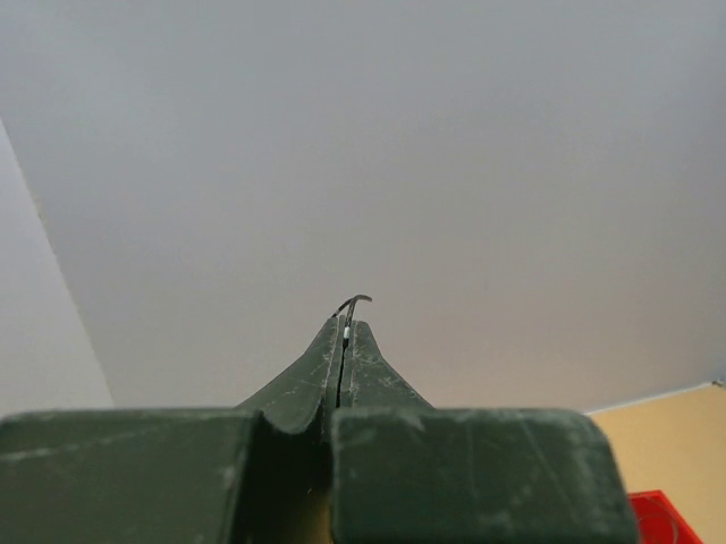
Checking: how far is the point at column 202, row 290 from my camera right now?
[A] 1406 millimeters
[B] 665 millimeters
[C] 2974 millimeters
B

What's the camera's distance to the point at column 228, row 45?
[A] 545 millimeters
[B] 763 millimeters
A

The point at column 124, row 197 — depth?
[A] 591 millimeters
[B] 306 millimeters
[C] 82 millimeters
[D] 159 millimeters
A

